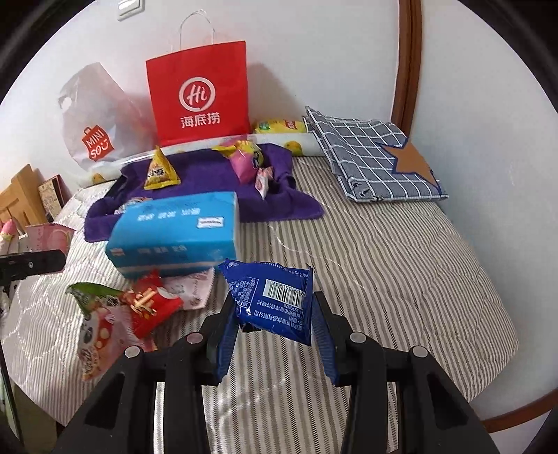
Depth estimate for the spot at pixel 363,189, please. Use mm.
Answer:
318 mm.
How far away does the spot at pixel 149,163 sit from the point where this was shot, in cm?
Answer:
39.3 cm.
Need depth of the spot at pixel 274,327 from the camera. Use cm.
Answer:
9.3 cm.
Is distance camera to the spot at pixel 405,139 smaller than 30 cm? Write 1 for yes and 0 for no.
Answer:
0
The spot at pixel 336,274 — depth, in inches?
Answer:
9.3 in.
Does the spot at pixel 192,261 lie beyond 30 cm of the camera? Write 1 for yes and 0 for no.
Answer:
0
